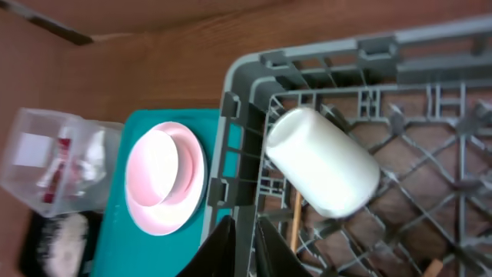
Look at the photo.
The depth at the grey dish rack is 28.5 cm.
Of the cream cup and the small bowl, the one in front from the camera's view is the cream cup.
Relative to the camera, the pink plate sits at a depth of 38.0 cm.
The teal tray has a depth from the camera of 47.8 cm.
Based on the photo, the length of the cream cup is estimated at 9.9 cm.
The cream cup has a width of 6.2 cm.
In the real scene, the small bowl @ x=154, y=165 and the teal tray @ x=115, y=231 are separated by 16.4 cm, point to point.
